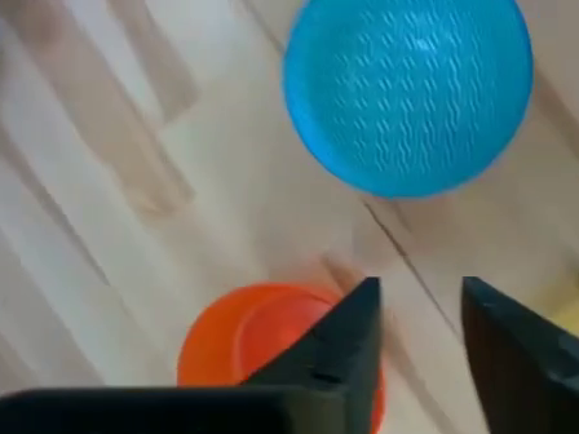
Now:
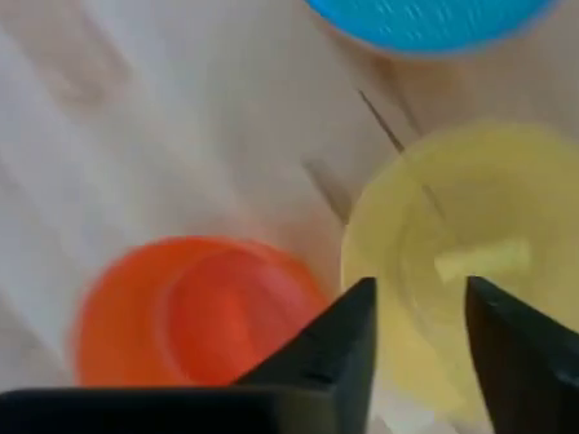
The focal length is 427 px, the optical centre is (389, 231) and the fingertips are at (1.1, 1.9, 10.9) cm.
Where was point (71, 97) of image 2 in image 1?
[149, 211]
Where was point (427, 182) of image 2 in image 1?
[422, 276]
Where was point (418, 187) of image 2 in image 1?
[416, 279]
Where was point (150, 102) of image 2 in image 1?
[208, 215]
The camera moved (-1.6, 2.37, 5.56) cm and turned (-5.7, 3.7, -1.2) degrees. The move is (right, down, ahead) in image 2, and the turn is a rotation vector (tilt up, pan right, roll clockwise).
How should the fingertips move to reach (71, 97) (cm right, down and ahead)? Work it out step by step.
In image 1: (149, 211)
Lens distortion: small
With the camera's turn undone = (149, 211) rotated by (5.7, -3.7, 1.2) degrees = (109, 161)
Parallax in y = 161 - 97 = 64 px
Pixels from centre = 161 - 231 = -70 px
Depth = (focal length * move down - pixels from centre * move ahead) / parallax = (427 * 2.37 - (-70) * 5.56) / 64 = (1011.99 - (-389.2)) / 64 = 1401.19 / 64 = 21.9 cm
Right of the camera: about -16.5 cm
Down from the camera: about -7.0 cm
From the fingertips = (right, down, depth) - fingertips = (-16.5, -7.0, 21.9) - (1.1, 1.9, 10.9) = (-17.6, -8.9, 11.0) cm
Between the fingers? no
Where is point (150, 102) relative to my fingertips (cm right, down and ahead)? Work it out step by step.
In image 1: (208, 215)
Lens distortion: small
With the camera's turn undone = (208, 215) rotated by (5.7, -3.7, 1.2) degrees = (173, 167)
Parallax in y = 167 - 102 = 65 px
Pixels from centre = 167 - 231 = -64 px
Depth = (focal length * move down - pixels from centre * move ahead) / parallax = (427 * 2.37 - (-64) * 5.56) / 65 = (1011.99 - (-355.84)) / 65 = 1367.83 / 65 = 21.0 cm
Right of the camera: about -11.8 cm
Down from the camera: about -6.5 cm
From the fingertips = (right, down, depth) - fingertips = (-11.8, -6.5, 21.0) - (1.1, 1.9, 10.9) = (-12.9, -8.4, 10.1) cm
Between the fingers? no
